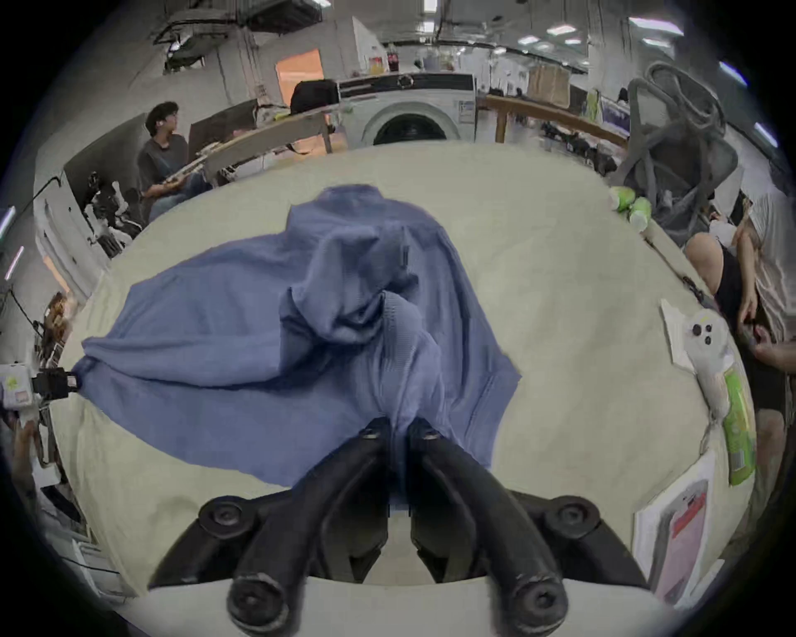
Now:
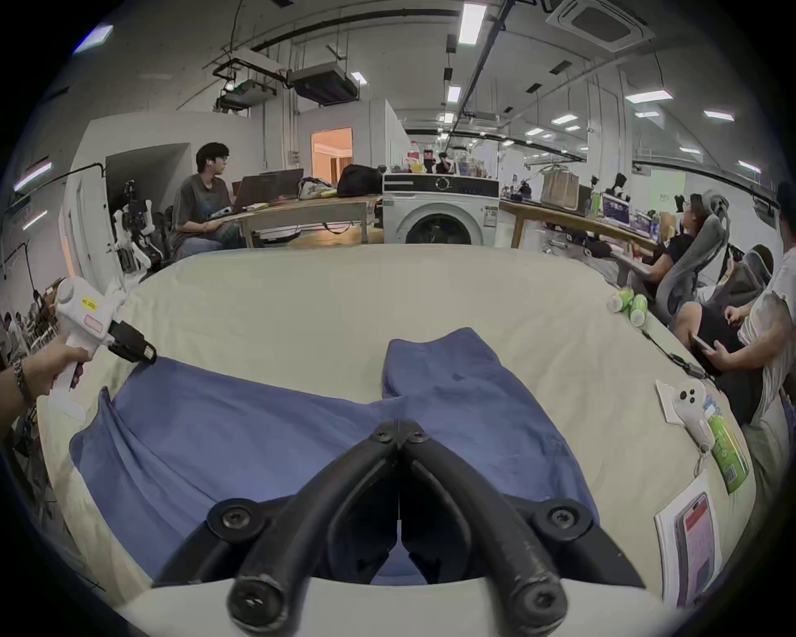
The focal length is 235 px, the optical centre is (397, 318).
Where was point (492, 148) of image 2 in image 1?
[482, 56]
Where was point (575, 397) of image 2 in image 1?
[536, 305]
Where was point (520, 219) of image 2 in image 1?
[502, 115]
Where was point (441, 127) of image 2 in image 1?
[422, 37]
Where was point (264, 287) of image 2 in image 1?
[206, 223]
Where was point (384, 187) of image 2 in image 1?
[341, 95]
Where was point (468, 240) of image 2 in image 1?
[443, 139]
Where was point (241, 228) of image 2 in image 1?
[204, 174]
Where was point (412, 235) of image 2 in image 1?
[380, 140]
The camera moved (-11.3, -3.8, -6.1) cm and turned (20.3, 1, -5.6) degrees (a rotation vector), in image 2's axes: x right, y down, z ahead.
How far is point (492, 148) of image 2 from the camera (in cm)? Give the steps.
Match in image 1: (482, 56)
Lens distortion: too large to triangulate
Depth ≈ 586.2 cm
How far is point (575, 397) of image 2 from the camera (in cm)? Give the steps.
Match in image 1: (536, 305)
Lens distortion: too large to triangulate
Depth ≈ 23.3 cm
